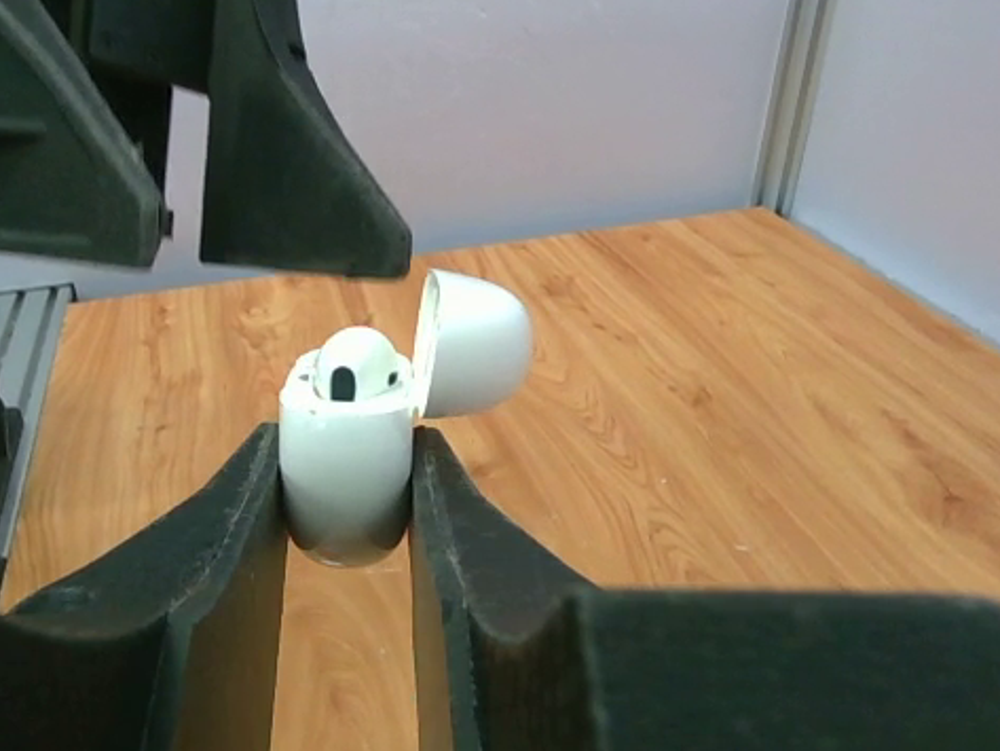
required jaw opening for the earbud at x=358, y=360: 0.5 inches
